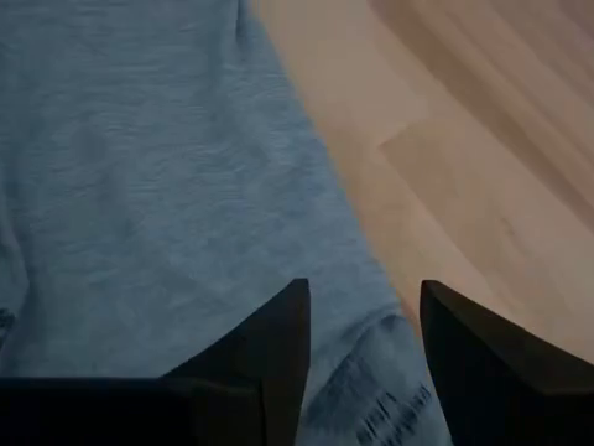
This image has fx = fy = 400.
Q1. Less than 10 cm between the lens and the point at (432,55)?
A1. no

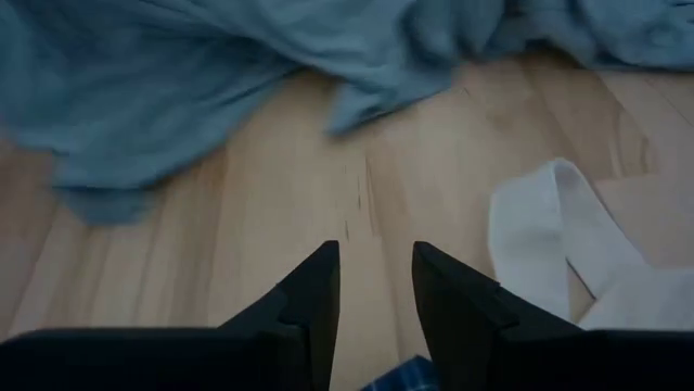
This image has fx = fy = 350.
Q2. Less than 10 cm between the lens and the point at (49,196)?
A2. no

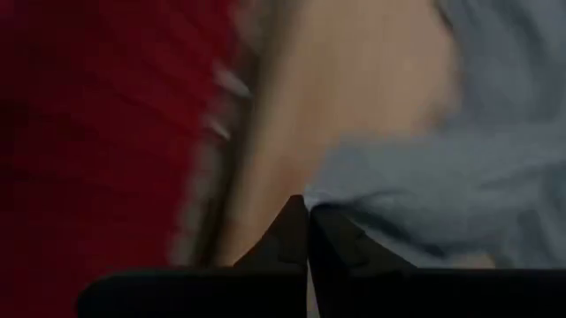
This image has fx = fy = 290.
Q3. Less than 9 cm between the lens and the point at (90,232)?
A3. no

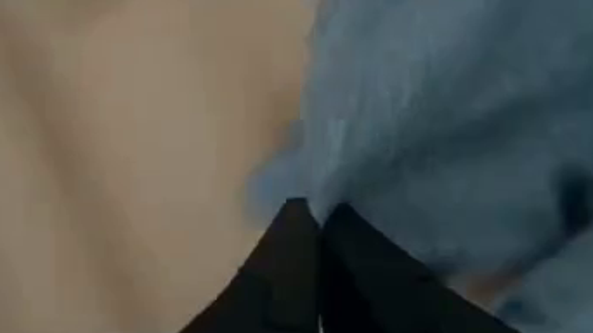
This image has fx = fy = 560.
Q4. Less than 10 cm between the lens and the point at (156,332)?
A4. no

